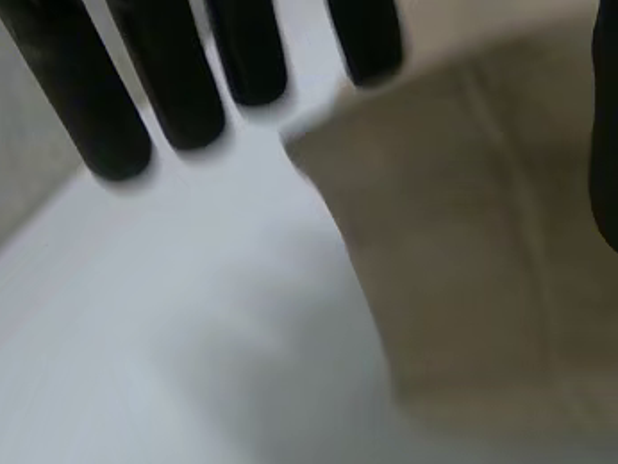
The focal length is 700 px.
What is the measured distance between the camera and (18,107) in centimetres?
51.1

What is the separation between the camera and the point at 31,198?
20.68 inches

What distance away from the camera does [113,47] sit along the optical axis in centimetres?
53.8

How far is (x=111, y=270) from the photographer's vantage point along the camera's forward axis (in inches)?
16.69

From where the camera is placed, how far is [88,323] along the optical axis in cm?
39.9

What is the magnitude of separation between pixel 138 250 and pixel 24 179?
15.2 cm

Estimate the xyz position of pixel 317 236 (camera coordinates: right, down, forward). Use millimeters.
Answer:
(4, 2, 358)

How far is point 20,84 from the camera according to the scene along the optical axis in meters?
0.510

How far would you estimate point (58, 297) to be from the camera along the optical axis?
433 mm

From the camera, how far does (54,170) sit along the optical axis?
0.531 meters

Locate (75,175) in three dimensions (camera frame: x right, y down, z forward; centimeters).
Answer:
(-17.6, -4.3, 53.6)

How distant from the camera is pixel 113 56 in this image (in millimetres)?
540

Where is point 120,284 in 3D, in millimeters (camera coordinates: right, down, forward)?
(-109, 30, 410)
